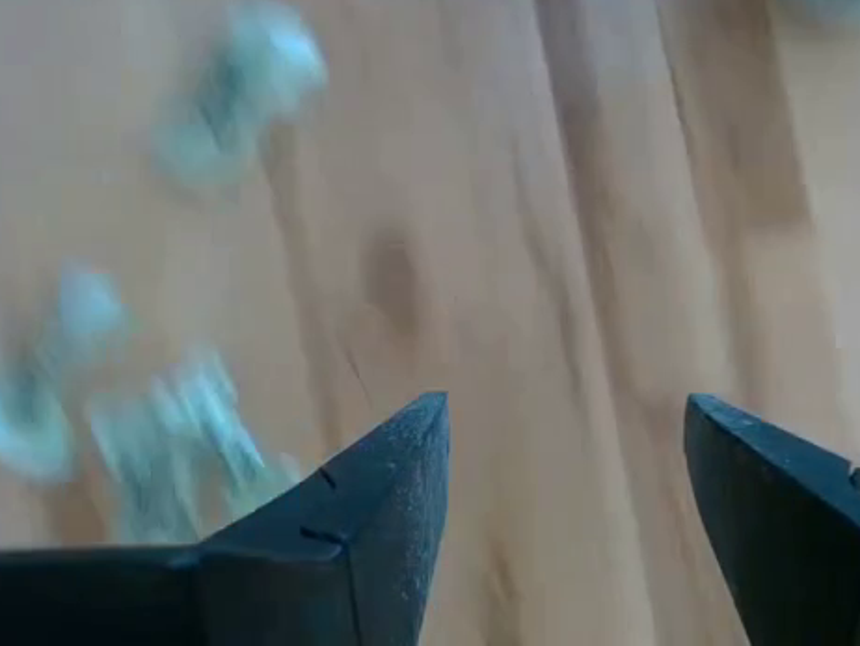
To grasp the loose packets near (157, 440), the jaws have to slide left.
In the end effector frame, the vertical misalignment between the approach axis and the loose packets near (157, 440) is 4.5cm down.
